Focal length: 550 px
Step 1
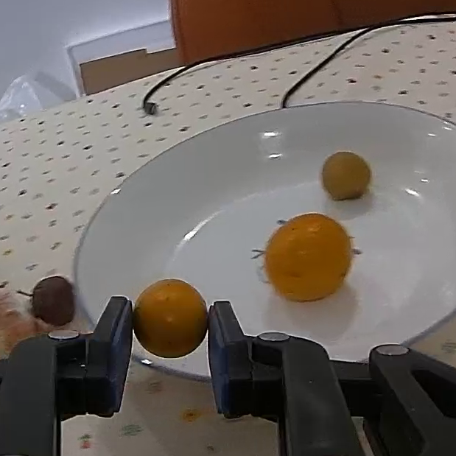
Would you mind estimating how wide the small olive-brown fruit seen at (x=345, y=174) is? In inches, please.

Around 1.1 in

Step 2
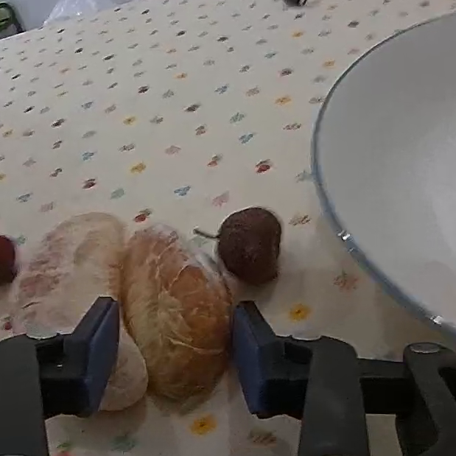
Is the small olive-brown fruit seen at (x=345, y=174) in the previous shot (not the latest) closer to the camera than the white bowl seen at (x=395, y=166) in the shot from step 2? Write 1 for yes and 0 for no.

0

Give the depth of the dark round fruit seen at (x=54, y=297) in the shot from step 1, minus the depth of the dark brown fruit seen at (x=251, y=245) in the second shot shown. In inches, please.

3.7 in

